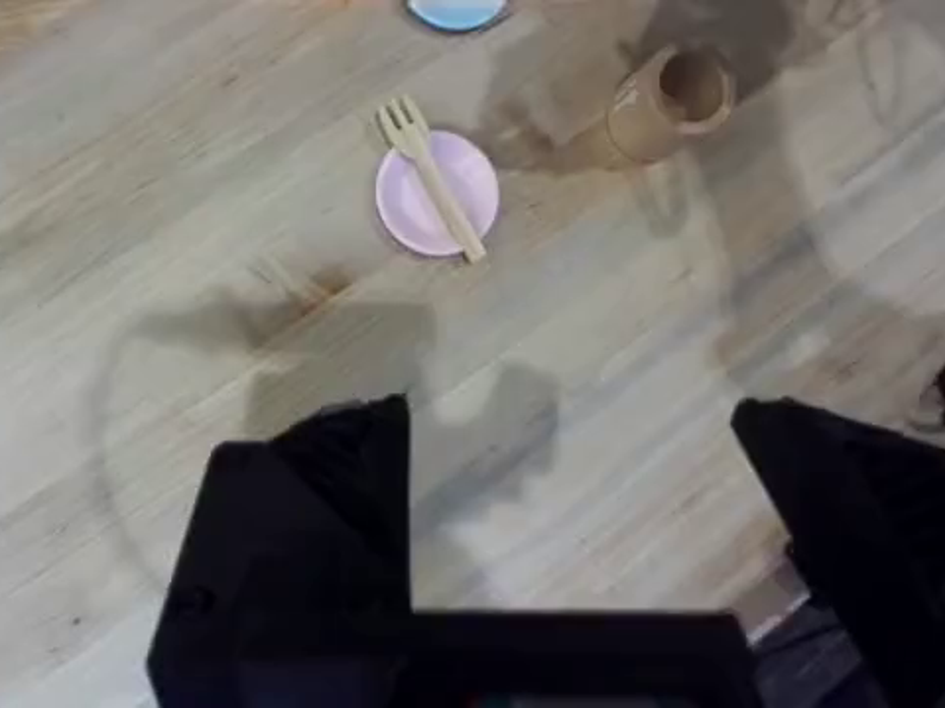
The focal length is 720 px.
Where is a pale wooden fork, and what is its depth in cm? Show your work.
Location: (404, 126)
Edge pixels: (391, 100), (472, 262)
Size in pixels = √((472 - 391)² + (262 - 100)²) = 181 px
Physical size ≈ 11.6 cm
Distance = focal length · physical size / size in pixels = 720 · 11.6 / 181 = 46.1 cm
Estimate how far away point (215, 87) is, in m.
0.442
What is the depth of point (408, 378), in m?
0.458
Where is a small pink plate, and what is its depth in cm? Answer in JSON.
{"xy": [408, 213], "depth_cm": 45.5}
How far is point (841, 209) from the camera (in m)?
0.513
